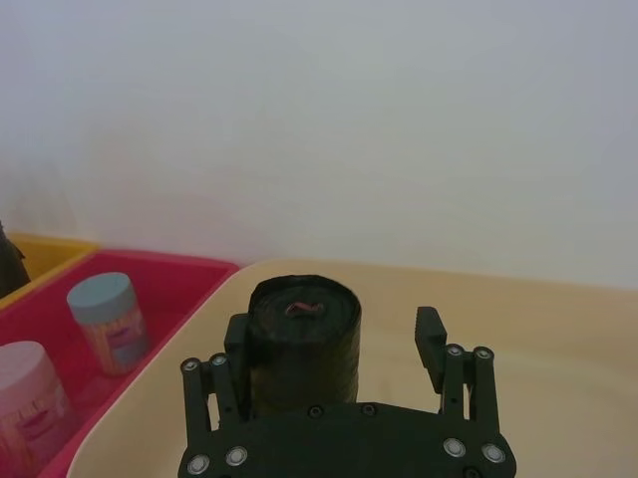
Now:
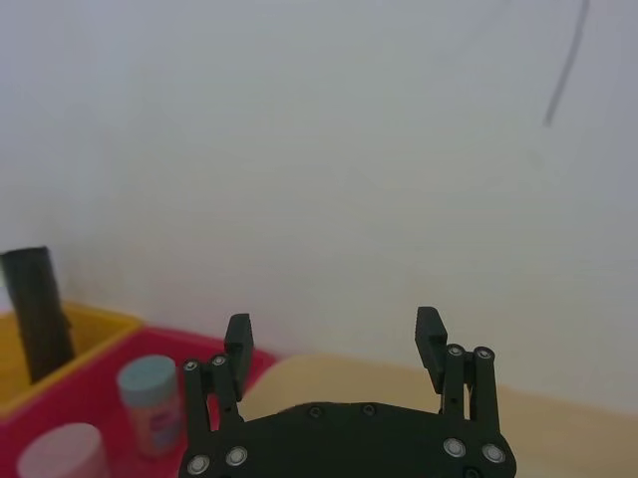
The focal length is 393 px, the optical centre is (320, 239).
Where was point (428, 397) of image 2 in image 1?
[400, 290]
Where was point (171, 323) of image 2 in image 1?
[129, 243]
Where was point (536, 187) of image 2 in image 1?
[507, 33]
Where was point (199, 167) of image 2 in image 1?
[125, 57]
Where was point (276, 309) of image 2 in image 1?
[234, 214]
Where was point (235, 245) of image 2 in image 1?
[180, 147]
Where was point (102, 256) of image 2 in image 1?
[42, 178]
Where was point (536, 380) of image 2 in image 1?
[511, 260]
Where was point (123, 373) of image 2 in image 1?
[73, 291]
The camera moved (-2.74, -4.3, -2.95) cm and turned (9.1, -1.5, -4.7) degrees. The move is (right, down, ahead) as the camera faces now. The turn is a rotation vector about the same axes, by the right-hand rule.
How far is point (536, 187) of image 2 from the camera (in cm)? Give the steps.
Same point in image 1: (507, 33)
Lens distortion: small
Corrected for the turn = (507, 33) rotated by (-9.1, 1.5, 4.7) degrees = (520, 120)
Shift in y = 120 − 187 = -67 px
Pixels from centre = 120 − 239 = -119 px
Depth = (focal length × move down − pixels from centre × move ahead) ÷ shift = (393 × (-4.3) − (-119) × (-2.95)) ÷ (-67) = (-1689.9 − 351.05) ÷ (-67) = -2040.95 ÷ (-67) = 30.5 cm
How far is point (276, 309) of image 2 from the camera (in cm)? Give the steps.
Same point in image 1: (234, 214)
Lens distortion: small
Corrected for the turn = (234, 214) rotated by (-9.1, 1.5, 4.7) degrees = (244, 270)
Shift in y = 270 − 309 = -39 px
Pixels from centre = 270 − 239 = 31 px
Depth = (focal length × move down − pixels from centre × move ahead) ÷ shift = (393 × (-4.3) − 31 × (-2.95)) ÷ (-39) = (-1689.9 − (-91.45)) ÷ (-39) = -1598.45 ÷ (-39) = 41.0 cm
